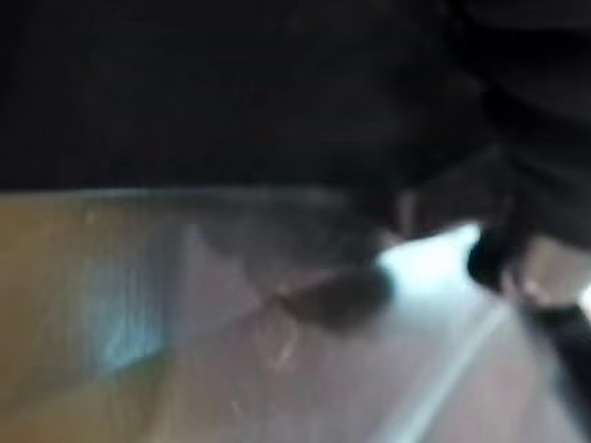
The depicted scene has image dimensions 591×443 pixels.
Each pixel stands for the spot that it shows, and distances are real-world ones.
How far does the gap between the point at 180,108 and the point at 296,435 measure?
0.201 ft

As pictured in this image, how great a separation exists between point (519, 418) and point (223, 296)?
11.1 cm

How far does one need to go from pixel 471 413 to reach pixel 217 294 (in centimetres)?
8.5

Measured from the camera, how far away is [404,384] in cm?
10.3

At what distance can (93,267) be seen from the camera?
2.63 inches

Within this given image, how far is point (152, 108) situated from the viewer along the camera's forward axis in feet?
0.22

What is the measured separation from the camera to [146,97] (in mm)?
65

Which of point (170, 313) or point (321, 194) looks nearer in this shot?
point (170, 313)

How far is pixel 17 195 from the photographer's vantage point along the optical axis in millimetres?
65

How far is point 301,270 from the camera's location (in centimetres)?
9.6

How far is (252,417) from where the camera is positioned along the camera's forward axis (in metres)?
0.07

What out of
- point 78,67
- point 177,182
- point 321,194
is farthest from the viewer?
point 321,194

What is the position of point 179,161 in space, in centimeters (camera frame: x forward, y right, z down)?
(7.8, -2.1, -1.1)

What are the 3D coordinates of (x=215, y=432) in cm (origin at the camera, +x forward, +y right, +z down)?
(6.5, -1.3, 3.4)

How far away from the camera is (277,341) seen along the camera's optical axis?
0.277ft

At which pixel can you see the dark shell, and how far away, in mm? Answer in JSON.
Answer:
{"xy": [130, 39], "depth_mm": 57}

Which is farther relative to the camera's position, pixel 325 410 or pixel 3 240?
pixel 325 410

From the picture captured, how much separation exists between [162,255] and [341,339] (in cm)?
4.5
